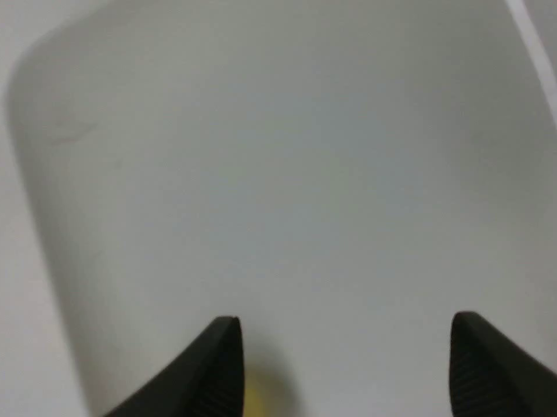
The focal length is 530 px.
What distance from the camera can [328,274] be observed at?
0.748 ft

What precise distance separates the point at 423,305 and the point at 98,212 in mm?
157

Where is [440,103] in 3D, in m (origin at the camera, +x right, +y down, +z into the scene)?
(0.067, -0.044, 0.215)

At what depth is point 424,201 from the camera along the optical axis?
21.7 cm

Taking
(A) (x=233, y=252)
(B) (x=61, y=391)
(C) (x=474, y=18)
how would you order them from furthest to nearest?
(B) (x=61, y=391)
(A) (x=233, y=252)
(C) (x=474, y=18)

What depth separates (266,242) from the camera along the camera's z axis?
236 mm

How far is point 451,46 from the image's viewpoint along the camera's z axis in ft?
0.700

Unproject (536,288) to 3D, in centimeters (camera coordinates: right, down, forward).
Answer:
(10.3, 3.2, 20.3)

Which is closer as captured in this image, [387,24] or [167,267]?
[387,24]

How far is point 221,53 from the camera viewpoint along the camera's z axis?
24.5 centimetres

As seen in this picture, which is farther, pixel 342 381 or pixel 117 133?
pixel 117 133

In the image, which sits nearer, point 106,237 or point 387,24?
point 387,24

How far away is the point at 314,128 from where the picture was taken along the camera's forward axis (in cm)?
23.1

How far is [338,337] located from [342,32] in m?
0.132

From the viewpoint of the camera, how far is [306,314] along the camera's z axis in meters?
0.230

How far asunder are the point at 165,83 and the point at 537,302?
0.624 feet

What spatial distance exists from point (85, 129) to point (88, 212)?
40 millimetres

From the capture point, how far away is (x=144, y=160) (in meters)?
0.254

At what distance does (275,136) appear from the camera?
0.775ft

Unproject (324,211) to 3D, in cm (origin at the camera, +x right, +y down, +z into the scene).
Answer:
(2.0, 0.1, 22.9)

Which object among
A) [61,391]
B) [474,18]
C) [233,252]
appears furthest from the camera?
[61,391]

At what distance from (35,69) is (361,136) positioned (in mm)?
170

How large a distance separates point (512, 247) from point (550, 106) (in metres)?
0.058
